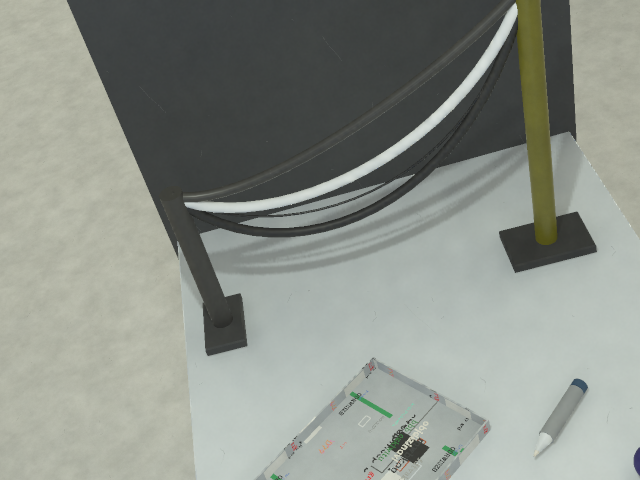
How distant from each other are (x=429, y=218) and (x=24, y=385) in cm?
158.5

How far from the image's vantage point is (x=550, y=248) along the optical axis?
51.73 inches

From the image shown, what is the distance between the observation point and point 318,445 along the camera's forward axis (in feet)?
3.841

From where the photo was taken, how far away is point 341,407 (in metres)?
1.206

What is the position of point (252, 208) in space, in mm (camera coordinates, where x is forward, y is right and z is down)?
(1221, -85, -40)

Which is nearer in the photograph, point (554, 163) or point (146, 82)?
point (146, 82)

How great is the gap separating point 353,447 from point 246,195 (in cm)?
48.6

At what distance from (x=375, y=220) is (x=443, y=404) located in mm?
370

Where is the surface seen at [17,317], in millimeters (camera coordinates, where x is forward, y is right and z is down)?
(2834, -886, 227)

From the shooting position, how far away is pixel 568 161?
146.2cm

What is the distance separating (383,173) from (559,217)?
29.1 centimetres

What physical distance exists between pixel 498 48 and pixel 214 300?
19.55 inches

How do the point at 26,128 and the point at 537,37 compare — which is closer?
the point at 537,37

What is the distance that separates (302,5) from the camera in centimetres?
130.5

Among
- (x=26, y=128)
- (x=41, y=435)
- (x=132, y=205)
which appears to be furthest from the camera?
(x=26, y=128)

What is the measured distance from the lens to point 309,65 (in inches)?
53.74

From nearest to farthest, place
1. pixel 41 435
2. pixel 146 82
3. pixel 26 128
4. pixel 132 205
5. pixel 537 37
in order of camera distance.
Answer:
1. pixel 537 37
2. pixel 146 82
3. pixel 41 435
4. pixel 132 205
5. pixel 26 128

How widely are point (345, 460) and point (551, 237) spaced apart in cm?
42.2

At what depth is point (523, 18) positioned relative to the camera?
109.2cm

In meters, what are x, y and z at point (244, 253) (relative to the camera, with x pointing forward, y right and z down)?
(1.467, -0.114, 0.020)

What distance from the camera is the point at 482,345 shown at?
123.4 centimetres

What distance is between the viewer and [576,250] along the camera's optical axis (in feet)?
4.272
